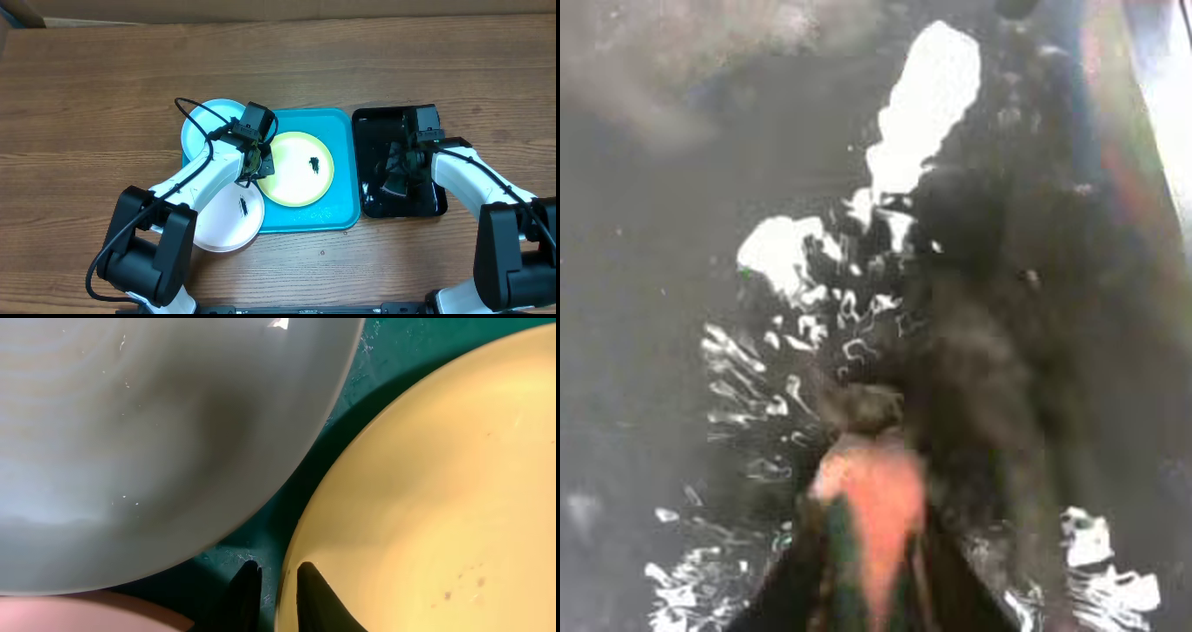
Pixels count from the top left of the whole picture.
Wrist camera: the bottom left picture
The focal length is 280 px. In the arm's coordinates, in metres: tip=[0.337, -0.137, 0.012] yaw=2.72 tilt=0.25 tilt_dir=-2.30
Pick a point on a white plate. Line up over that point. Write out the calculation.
White plate: at (131, 457)
Where the gripper would land: (273, 555)
Error right in the image ≈ -0.049 m
Error up in the image ≈ 0.037 m
Image right, in the arm's axes = (cos(yaw), sin(yaw)) = (cos(2.72), sin(2.72)) = (-0.912, 0.409)
Image up, in the arm's axes = (-sin(yaw), cos(yaw)) = (-0.409, -0.912)
Move = error right × image right + error up × image up = -0.049 × (-0.912, 0.409) + 0.037 × (-0.409, -0.912) = (0.030, -0.054) m
New position = tip + move = (0.337, -0.137) + (0.030, -0.054) = (0.367, -0.191) m
Length of the move = √(0.030² + (-0.054)²) = 0.062 m
Lined up to begin with (within 0.02 m)? 0.062 ≥ 0.02, so no
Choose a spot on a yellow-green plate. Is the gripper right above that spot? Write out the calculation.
Yellow-green plate: at (434, 493)
Where the gripper would land: (273, 555)
Error right in the image ≈ 0.060 m
Error up in the image ≈ 0.025 m
Image right, in the arm's axes = (cos(yaw), sin(yaw)) = (cos(2.72), sin(2.72)) = (-0.912, 0.409)
Image up, in the arm's axes = (-sin(yaw), cos(yaw)) = (-0.409, -0.912)
Move = error right × image right + error up × image up = 0.060 × (-0.912, 0.409) + 0.025 × (-0.409, -0.912) = (-0.065, 0.002) m
New position = tip + move = (0.337, -0.137) + (-0.065, 0.002) = (0.272, -0.135) m
Length of the move = √((-0.065)² + 0.002²) = 0.065 m
Lined up (within 0.02 m)? 0.065 ≥ 0.02, so no
